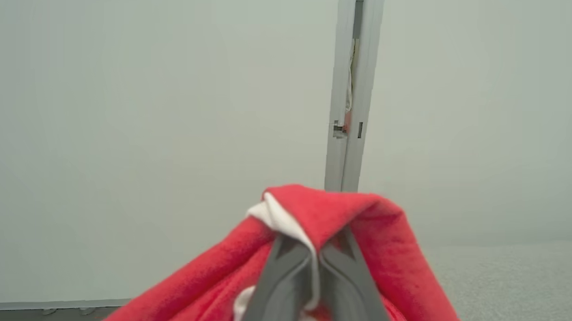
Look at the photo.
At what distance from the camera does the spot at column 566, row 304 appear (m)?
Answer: Around 0.374 metres.
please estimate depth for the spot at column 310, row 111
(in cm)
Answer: Around 67.9 centimetres.
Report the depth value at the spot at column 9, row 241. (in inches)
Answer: Around 27.4 inches.
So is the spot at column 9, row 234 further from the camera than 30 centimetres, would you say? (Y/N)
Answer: Y.
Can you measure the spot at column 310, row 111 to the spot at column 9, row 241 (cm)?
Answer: Around 67.6 centimetres.
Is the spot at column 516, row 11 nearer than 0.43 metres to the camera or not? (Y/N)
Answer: N.
